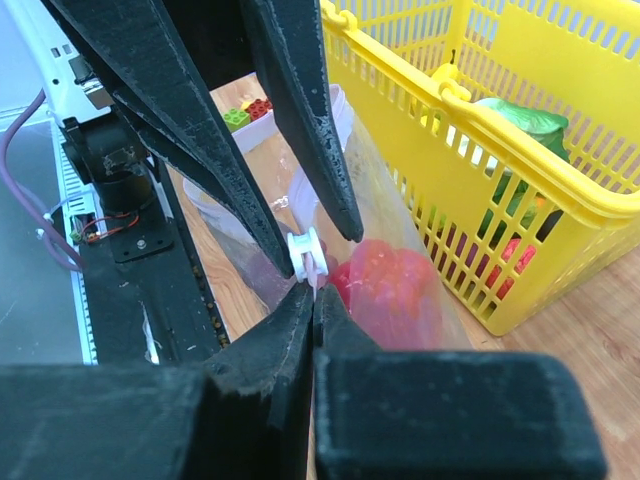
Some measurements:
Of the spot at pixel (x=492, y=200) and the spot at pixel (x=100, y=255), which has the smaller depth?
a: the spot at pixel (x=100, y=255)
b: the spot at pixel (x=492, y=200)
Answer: b: the spot at pixel (x=492, y=200)
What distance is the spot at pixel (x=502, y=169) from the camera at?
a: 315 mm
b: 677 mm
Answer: a: 315 mm
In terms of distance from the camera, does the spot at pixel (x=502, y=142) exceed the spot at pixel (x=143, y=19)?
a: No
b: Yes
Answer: b: Yes
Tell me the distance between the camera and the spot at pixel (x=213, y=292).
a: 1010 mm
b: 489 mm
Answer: b: 489 mm
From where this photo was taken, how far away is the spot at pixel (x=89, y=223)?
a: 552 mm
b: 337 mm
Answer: a: 552 mm
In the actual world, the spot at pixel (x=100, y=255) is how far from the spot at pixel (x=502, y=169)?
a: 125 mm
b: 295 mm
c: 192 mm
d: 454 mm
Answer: d: 454 mm
